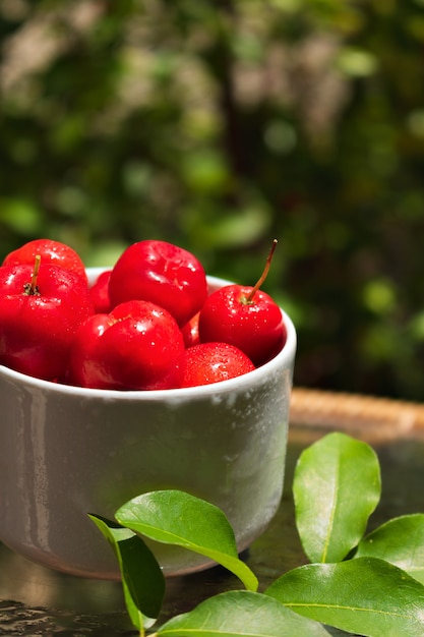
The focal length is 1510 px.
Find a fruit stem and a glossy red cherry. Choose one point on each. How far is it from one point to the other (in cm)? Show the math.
Fruit stem: at (262, 275), depth ≈ 36.1 cm
Glossy red cherry: at (244, 320), depth ≈ 36.1 cm
Offset across the image ≈ 1.2 cm
Depth offset = 36.1 − 36.1 = 0.0 cm
Distance = √(offset across the image² + depth offset²) = √(1.2² + 0.0²) = 1.2 cm
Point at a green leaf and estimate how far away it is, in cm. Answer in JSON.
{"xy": [242, 619], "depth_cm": 31.9}
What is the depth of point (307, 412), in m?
0.456
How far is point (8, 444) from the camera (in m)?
0.346
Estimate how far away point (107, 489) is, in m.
0.339
